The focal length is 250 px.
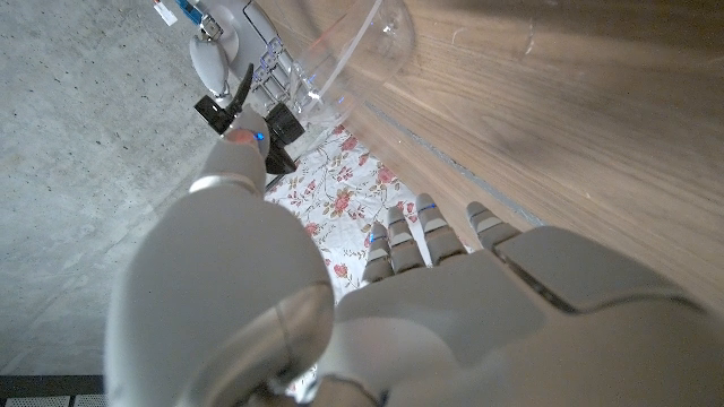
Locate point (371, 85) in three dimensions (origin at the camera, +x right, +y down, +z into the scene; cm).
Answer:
(1.4, -10.5, 23.0)

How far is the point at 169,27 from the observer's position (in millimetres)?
660

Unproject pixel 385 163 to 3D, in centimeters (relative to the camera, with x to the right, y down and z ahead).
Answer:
(8.0, -12.1, 70.7)

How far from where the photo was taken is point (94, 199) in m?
0.796

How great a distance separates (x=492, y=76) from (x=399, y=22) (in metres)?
0.088

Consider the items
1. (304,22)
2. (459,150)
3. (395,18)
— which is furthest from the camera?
(304,22)

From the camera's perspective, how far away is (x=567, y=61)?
0.130m

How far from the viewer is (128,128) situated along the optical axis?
2.420ft

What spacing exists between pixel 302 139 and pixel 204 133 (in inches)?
13.56

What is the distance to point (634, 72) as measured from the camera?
0.111m

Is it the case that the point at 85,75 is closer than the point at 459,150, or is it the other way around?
the point at 459,150

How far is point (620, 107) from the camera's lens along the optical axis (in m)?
0.124

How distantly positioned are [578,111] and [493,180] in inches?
5.15

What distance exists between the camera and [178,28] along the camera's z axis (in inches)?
26.33

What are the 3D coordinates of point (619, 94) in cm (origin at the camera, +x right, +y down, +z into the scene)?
(12.5, -5.1, 12.0)

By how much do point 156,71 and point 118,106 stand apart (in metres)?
0.140

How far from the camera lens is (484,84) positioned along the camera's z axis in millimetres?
190

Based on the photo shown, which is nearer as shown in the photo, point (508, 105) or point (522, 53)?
point (522, 53)

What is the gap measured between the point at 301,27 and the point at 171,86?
483 mm

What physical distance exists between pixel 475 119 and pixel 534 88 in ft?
0.231

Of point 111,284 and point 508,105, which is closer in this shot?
point 508,105

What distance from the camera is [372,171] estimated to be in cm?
77.2

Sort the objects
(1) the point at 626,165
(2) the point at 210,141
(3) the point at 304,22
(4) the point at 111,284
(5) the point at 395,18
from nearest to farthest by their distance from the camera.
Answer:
(1) the point at 626,165
(5) the point at 395,18
(3) the point at 304,22
(2) the point at 210,141
(4) the point at 111,284
